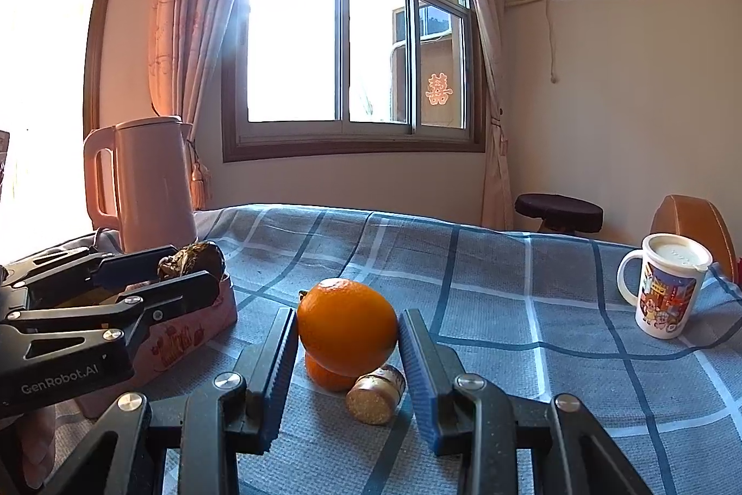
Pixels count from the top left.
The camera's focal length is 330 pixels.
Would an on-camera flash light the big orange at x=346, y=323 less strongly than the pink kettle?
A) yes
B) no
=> B) no
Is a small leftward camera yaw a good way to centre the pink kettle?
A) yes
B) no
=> A) yes
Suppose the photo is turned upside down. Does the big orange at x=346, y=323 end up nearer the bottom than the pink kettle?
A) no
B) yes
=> A) no
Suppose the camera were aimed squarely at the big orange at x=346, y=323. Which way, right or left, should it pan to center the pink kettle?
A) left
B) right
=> A) left
